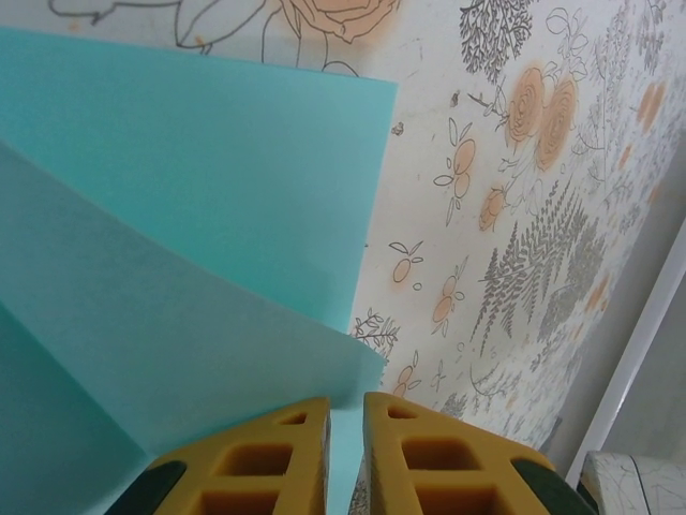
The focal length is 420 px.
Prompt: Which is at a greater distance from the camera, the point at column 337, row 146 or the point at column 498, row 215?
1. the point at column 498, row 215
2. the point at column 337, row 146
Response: 1

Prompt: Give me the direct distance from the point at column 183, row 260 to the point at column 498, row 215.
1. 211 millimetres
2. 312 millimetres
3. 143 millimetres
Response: 3

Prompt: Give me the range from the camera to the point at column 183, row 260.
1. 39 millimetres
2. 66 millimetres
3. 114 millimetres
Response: 2

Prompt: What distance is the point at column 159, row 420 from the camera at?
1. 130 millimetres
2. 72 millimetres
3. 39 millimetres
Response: 2

